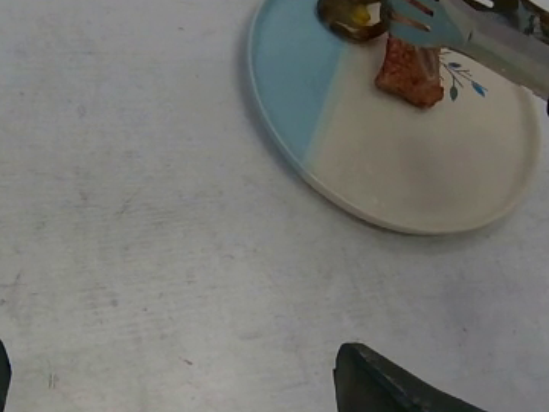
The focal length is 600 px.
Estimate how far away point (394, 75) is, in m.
0.38
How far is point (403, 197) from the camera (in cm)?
36.1
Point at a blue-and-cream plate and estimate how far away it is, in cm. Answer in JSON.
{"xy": [447, 168], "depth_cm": 37.7}
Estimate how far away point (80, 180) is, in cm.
31.9
